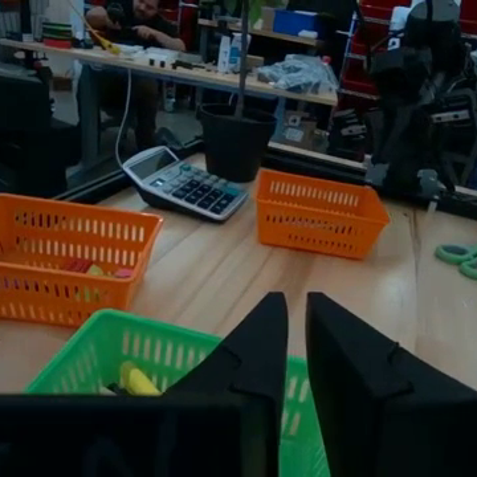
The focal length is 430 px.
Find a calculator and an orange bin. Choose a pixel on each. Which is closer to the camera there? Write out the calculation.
Calculator: pixel (176, 187), depth ≈ 55.3 cm
Orange bin: pixel (3, 247), depth ≈ 37.8 cm
Depths: 37.8 < 55.3
Answer: orange bin
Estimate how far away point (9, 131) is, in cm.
236.5
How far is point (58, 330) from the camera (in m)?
0.319
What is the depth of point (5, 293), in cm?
29.9
